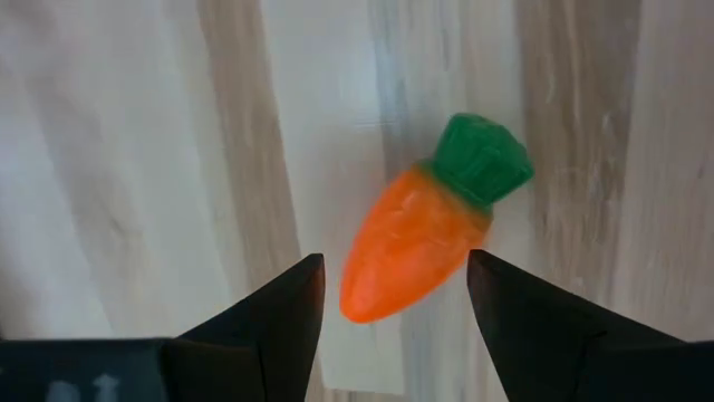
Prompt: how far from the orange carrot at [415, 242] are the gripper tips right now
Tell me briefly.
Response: Distance from the claw tips to the orange carrot at [415, 242] is estimated at 0.014 m.

